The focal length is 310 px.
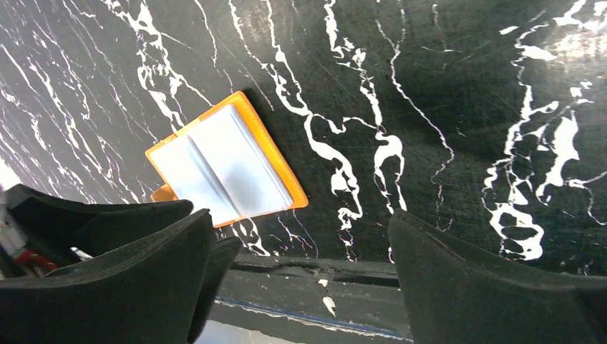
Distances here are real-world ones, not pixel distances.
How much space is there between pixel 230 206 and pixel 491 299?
25.3 cm

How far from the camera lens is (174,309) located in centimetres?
10.4

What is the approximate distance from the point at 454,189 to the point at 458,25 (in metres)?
0.094

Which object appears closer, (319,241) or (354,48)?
(354,48)

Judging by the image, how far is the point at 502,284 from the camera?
0.213 ft

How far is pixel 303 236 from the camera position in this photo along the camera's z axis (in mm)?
284

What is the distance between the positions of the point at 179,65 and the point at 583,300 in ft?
0.880

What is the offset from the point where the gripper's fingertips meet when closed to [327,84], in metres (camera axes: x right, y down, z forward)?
(0.017, -0.076, 0.046)

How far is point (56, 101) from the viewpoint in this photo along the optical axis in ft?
1.234

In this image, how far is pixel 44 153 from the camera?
48.4 cm

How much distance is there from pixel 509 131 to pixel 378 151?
0.073 meters

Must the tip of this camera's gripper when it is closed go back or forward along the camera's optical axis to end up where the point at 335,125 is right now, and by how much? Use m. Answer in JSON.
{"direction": "forward", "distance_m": 0.058}

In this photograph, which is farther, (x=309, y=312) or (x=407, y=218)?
(x=309, y=312)

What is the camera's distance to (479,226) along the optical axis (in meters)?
0.195

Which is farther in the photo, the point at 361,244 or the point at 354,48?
the point at 361,244

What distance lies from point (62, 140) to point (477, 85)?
0.504 meters

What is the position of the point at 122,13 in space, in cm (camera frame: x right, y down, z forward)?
(-14.6, -13.0, 24.8)

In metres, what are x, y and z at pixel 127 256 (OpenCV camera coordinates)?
(-0.050, 0.023, 0.086)

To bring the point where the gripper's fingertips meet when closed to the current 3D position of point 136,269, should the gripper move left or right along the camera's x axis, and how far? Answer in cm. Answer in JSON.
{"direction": "left", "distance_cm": 4.2}

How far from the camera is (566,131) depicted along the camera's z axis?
0.148m

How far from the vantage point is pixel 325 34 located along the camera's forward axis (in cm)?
17.9

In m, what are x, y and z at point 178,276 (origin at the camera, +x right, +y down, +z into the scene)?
(-0.044, 0.035, 0.107)

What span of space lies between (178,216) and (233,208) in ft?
0.168

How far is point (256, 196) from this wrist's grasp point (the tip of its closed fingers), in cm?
12.5

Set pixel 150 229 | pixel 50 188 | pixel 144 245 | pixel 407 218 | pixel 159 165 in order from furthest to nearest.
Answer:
pixel 50 188 → pixel 159 165 → pixel 150 229 → pixel 407 218 → pixel 144 245

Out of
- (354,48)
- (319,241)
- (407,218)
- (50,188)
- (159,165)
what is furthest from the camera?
(50,188)

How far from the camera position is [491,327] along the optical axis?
0.069m
